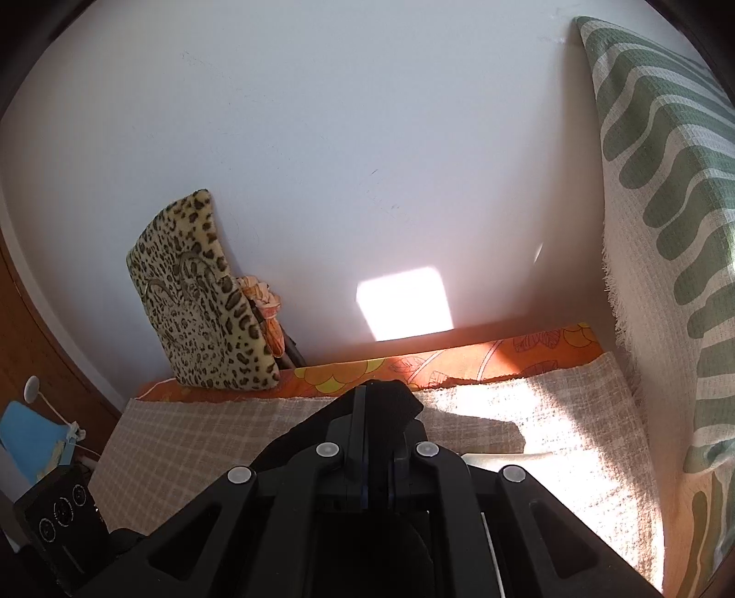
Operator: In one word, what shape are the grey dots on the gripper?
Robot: Round
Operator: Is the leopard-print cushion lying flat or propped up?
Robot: The leopard-print cushion is propped up against the wall.
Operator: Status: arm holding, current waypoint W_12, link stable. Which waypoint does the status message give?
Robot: The current waypoint is W_12.
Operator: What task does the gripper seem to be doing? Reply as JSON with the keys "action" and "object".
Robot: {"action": "handling", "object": "black cloth"}
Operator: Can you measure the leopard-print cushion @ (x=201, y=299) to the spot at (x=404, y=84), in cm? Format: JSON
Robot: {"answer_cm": 45.4}
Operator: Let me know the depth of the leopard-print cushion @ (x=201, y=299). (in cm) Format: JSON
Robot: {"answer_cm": 43.3}
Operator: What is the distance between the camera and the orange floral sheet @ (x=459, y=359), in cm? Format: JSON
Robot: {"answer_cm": 37.0}
